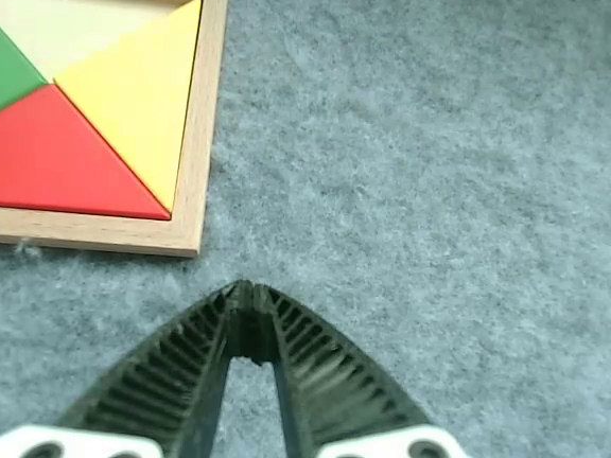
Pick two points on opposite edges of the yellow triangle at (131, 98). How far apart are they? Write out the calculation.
Actual size: about 4.4 cm
Opposite edges: (60, 88), (185, 106)
Apparent size = sqrt((185 - 60)^2 + (106 - 88)^2) = 126 px
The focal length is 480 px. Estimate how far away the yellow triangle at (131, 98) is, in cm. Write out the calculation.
Distance from the camera = focal length * actual size / apparent size = 480 * 4.4 / 126 = 16.8 cm
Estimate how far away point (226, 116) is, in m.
0.190
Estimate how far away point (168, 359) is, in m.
0.093
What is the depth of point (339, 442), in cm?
7.5
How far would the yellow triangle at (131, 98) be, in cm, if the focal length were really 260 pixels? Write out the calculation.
Distance from the camera = focal length * actual size / apparent size = 260 * 4.4 / 126 = 9.1 cm
